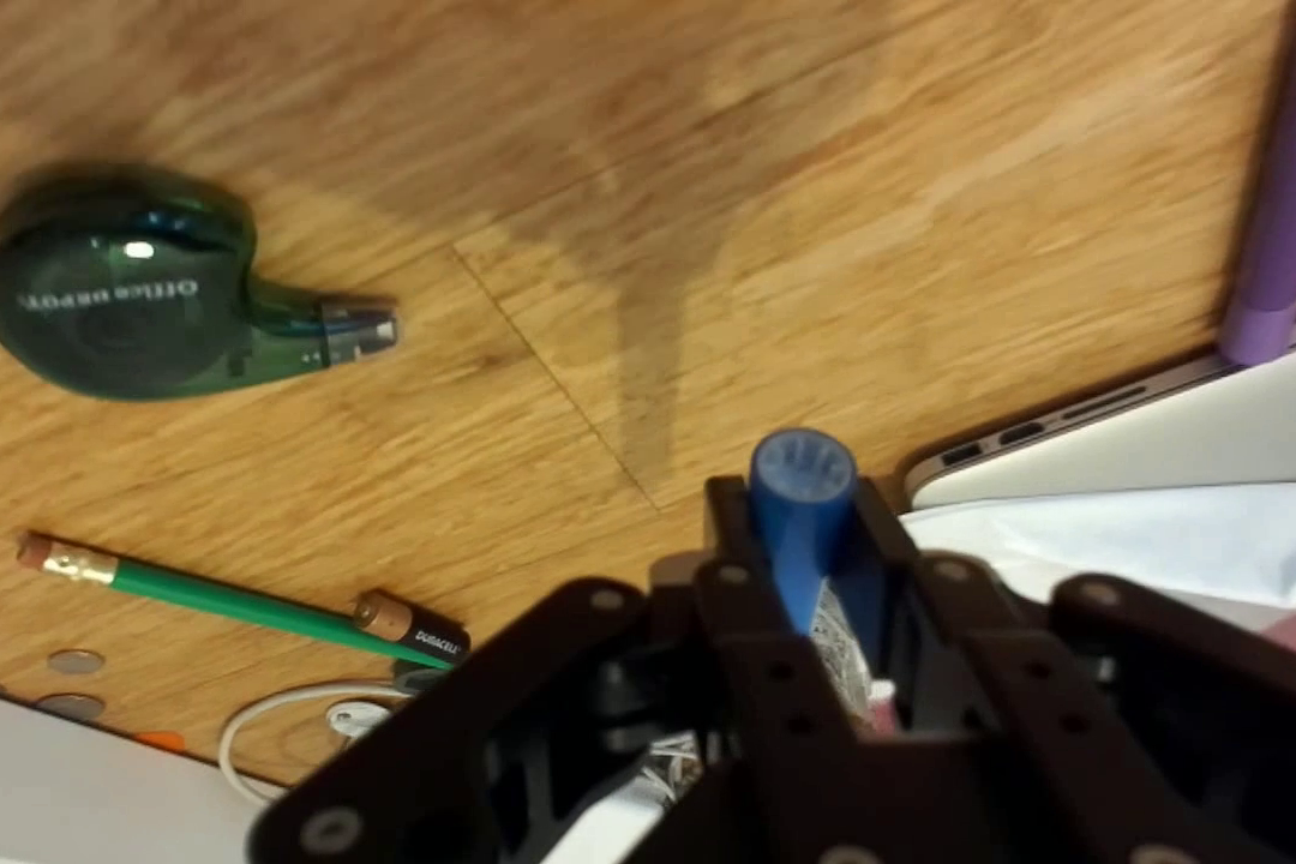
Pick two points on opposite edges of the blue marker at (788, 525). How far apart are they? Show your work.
True span ≈ 1.6 cm
Endpoints: (755, 518), (839, 538)
Span in the image = sqrt((839 - 755)^2 + (538 - 518)^2) = 86 px
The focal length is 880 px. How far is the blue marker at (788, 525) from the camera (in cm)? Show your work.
Depth = focal length * true span / span in the image = 880 * 1.6 / 86 = 16.4 cm
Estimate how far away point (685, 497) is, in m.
0.303
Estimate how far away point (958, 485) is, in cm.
29.5
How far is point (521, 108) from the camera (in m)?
0.183
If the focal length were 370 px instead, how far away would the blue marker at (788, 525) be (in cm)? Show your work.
Depth = focal length * true span / span in the image = 370 * 1.6 / 86 = 6.9 cm
